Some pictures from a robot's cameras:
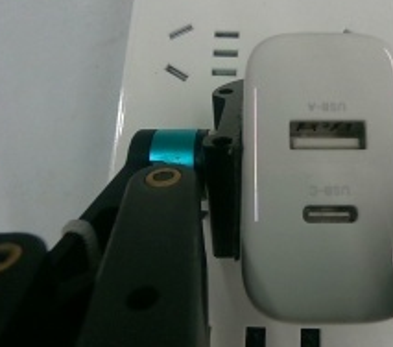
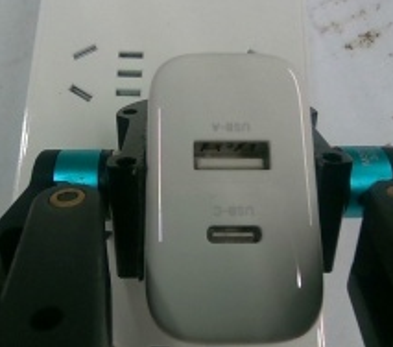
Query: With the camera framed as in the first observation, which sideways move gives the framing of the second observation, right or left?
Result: right
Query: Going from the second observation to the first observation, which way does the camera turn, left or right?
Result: left
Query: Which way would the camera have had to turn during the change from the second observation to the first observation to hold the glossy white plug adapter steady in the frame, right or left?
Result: right
